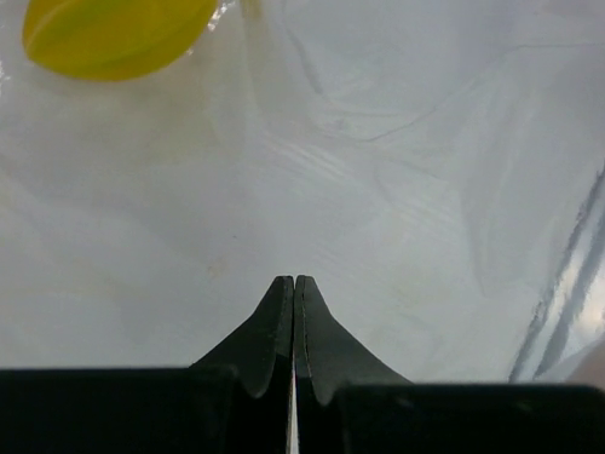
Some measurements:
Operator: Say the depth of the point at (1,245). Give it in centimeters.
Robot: 23.0 centimeters.
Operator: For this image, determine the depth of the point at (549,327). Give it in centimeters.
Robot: 28.6 centimeters.
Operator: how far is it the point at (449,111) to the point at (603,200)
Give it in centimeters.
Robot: 11.5 centimeters.
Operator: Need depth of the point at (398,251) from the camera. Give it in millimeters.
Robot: 270 millimeters.
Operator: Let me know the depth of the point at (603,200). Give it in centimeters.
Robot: 29.7 centimeters.
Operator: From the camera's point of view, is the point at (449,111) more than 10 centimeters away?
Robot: Yep.
